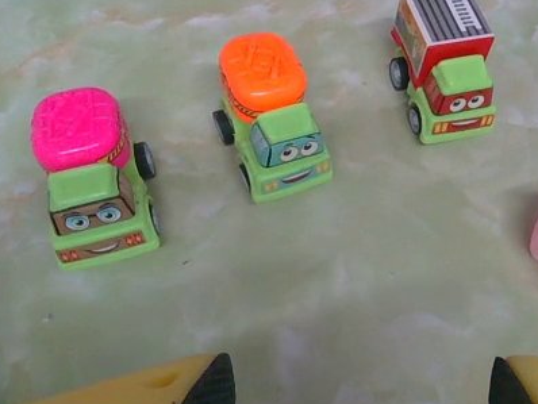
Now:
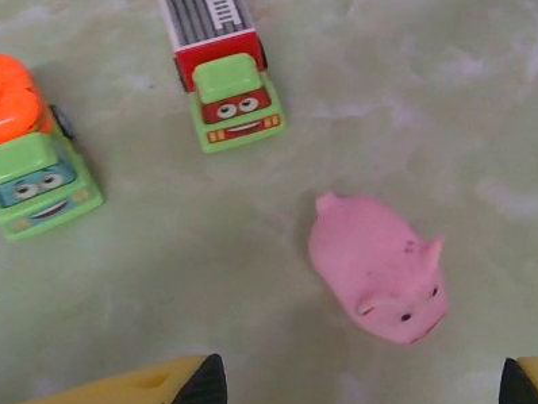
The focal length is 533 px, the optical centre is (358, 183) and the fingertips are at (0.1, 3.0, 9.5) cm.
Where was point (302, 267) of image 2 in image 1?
[516, 253]
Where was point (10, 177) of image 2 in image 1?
[282, 139]
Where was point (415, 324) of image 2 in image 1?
out of view
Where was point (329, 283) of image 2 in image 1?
out of view
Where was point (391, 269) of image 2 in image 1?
out of view
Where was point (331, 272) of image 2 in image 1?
out of view
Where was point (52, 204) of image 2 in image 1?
[299, 171]
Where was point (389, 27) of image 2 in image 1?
out of view
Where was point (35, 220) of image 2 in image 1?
[283, 184]
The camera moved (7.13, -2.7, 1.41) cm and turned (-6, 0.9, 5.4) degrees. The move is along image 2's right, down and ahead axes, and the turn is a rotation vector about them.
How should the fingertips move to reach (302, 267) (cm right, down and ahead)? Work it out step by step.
Same point in image 1: (516, 253)
Lens distortion: small
Corrected for the turn = (516, 253) rotated by (6, -0.9, -5.4) degrees = (509, 182)
Parallax in x = 509 - 302 = 207 px
Pixels from centre = 509 - 358 = 151 px
Depth = (focal length * move right - pixels from centre * move ahead) / parallax = (533 * 7.13 - 151 * 1.41) / 207 = (3800.29 - 212.91) / 207 = 3587.38 / 207 = 17.3 cm
Right of the camera = (x - centre x) * depth / focal length = (302 - 358) * 17.3 / 533 = -1.8 cm
Down from the camera = (y - centre y) * depth / focal length = (267 - 183) * 17.3 / 533 = 2.7 cm
Offset = (right, down, depth) - fingertips = (-1.8, 2.7, 17.3) - (0.1, 3.0, 9.5) = (-1.9, -0.3, 7.8) cm
Is that point where the fingertips would close? no
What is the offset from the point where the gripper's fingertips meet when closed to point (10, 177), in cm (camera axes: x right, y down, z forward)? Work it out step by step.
Same point in image 1: (282, 139)
Lens distortion: small
Corrected for the turn = (282, 139) rotated by (6, -0.9, -5.4) degrees = (266, 90)
Parallax in x = 266 - 10 = 256 px
Pixels from centre = 266 - 358 = -92 px
Depth = (focal length * move right - pixels from centre * move ahead) / parallax = (533 * 7.13 - (-92) * 1.41) / 256 = (3800.29 - (-129.72)) / 256 = 3930.01 / 256 = 15.4 cm
Right of the camera = (x - centre x) * depth / focal length = (10 - 358) * 15.4 / 533 = -10.1 cm
Down from the camera = (y - centre y) * depth / focal length = (177 - 183) * 15.4 / 533 = -0.2 cm
Offset = (right, down, depth) - fingertips = (-10.1, -0.2, 15.4) - (0.1, 3.0, 9.5) = (-10.2, -3.2, 5.9) cm
Is that point where the fingertips would close? no
